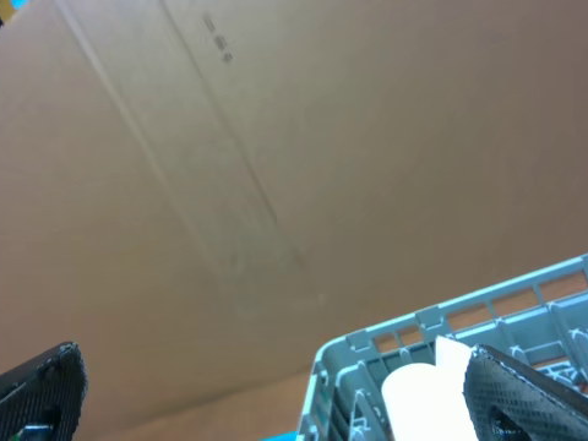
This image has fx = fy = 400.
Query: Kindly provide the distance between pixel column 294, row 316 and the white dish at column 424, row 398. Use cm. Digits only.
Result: 36.2
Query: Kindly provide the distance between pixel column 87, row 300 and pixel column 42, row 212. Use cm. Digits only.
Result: 18.7
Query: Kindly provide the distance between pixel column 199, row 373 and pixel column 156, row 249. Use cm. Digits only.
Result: 25.4
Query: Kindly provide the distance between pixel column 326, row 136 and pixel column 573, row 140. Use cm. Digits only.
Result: 32.5
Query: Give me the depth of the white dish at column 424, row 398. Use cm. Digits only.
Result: 33.3
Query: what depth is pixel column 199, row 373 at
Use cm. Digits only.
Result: 74.7
